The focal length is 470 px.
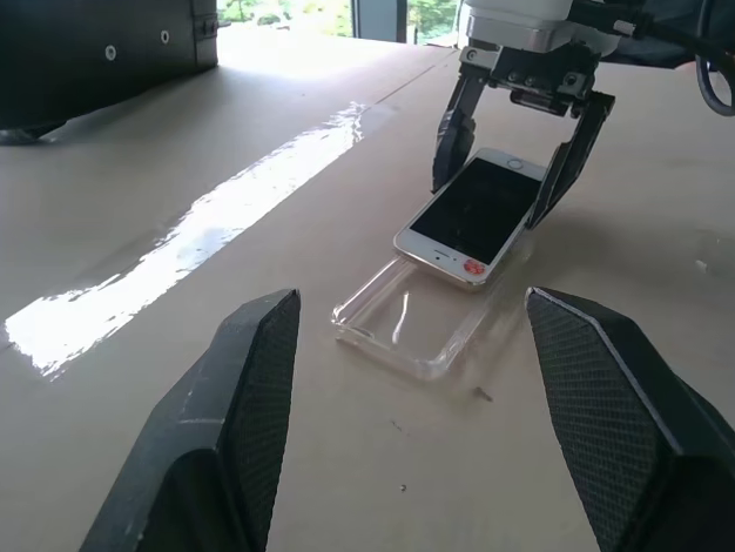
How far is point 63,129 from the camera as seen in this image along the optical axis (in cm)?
44.6

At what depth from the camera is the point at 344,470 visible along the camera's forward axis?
16.5 centimetres

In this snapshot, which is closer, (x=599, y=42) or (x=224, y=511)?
(x=224, y=511)

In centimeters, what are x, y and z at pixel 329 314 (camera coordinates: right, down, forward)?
(-1.9, 1.9, 22.9)

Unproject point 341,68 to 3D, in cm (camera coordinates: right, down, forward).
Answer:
(-3.3, -26.0, 57.6)

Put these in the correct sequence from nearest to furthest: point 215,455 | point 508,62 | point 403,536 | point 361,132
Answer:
point 215,455 < point 403,536 < point 508,62 < point 361,132

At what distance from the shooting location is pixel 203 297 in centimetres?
23.9

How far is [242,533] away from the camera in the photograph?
6.5 centimetres

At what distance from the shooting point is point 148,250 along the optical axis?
27.5cm

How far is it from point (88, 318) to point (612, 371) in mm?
237

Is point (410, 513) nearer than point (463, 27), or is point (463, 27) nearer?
point (410, 513)

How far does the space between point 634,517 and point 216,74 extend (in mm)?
632

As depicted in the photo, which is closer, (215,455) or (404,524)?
(215,455)

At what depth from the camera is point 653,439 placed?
6.0 centimetres

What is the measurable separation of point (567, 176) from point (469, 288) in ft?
0.272

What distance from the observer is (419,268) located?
25.6 cm

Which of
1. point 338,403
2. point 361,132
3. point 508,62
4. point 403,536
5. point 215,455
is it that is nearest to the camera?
point 215,455

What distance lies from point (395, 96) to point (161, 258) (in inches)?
12.47

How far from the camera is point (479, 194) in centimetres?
27.6

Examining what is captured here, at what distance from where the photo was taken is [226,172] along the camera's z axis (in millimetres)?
356

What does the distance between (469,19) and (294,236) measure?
0.150 m

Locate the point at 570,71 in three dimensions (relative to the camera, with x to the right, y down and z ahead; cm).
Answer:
(10.2, -10.4, 23.0)

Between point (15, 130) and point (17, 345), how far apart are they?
0.274 metres
